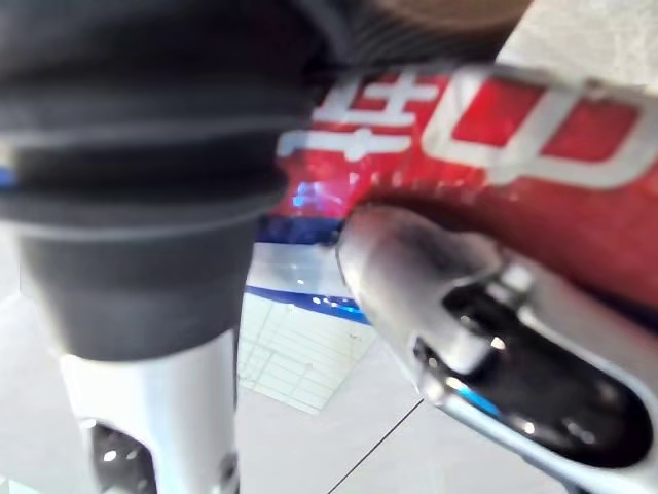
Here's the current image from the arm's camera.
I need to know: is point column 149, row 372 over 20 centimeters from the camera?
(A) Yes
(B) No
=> B
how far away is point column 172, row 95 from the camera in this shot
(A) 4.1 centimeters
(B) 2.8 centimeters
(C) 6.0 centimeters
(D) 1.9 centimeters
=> C
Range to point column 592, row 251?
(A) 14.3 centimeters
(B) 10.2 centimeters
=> B
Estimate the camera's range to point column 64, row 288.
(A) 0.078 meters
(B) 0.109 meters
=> A
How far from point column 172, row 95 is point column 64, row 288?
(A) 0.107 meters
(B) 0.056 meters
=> B
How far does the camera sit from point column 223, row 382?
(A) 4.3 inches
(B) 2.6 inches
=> A
